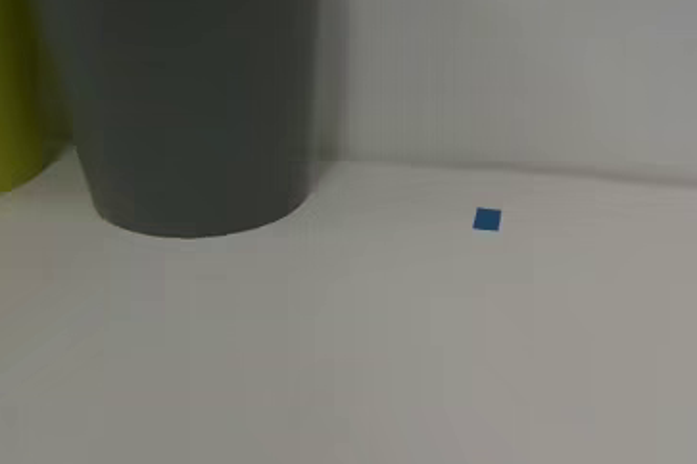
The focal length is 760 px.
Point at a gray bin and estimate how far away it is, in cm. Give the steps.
Location: (181, 39)
Endpoints: (49, 43), (312, 56)
Size in pixels = √((312 − 49)² + (56 − 43)²) = 263 px
Real size ≈ 16.4 cm
Depth = focal length × real size / size in pixels = 760 × 16.4 / 263 = 47.4 cm
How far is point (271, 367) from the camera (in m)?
0.39
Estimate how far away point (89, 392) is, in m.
0.36
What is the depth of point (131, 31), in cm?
43.6
